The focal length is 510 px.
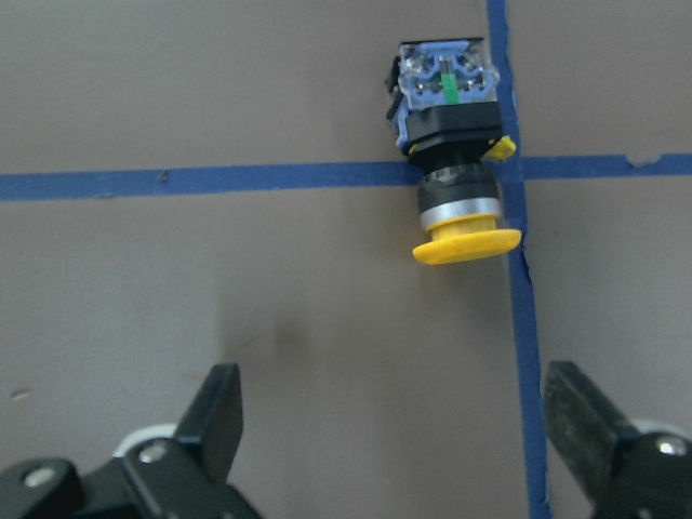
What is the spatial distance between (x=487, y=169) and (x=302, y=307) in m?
0.085

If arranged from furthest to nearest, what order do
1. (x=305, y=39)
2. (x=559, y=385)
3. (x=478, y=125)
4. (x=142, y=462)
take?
(x=305, y=39) → (x=478, y=125) → (x=559, y=385) → (x=142, y=462)

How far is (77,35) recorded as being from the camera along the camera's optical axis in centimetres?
19.0

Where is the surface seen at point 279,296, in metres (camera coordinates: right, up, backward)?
(-0.029, -0.015, -0.192)

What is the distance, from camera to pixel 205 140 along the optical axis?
19.4cm

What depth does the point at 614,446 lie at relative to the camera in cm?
10.7

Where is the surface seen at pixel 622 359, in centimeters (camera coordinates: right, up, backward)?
(11.2, -4.2, -21.1)

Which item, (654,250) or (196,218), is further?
(654,250)

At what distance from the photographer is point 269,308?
0.628ft

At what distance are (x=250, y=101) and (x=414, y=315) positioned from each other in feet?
0.347

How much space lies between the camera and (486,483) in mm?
197

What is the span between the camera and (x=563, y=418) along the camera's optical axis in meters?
0.131

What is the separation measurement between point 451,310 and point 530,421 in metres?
0.054

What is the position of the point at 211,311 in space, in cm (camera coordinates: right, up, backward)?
(-5.3, -2.0, -18.8)

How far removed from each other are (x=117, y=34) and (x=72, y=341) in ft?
0.382

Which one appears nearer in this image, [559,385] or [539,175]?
[559,385]

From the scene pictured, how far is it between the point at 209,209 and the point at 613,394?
179 mm

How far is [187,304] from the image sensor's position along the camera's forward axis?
0.187 m

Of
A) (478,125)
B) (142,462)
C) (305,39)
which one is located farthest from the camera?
(305,39)

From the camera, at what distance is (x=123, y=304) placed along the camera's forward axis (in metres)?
0.184

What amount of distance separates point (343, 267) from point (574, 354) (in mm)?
102

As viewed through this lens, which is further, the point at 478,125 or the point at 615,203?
the point at 615,203

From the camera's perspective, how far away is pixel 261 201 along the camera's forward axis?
195 mm
